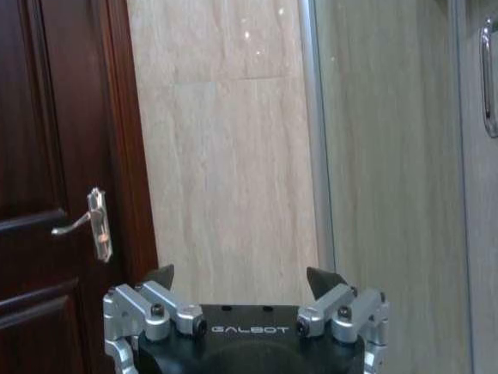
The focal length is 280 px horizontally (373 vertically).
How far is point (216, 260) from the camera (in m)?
0.77
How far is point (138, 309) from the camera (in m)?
0.14
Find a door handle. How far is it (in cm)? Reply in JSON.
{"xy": [96, 214], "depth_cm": 72.9}
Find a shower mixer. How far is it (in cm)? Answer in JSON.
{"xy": [163, 339], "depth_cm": 12.7}
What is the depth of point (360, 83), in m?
0.74
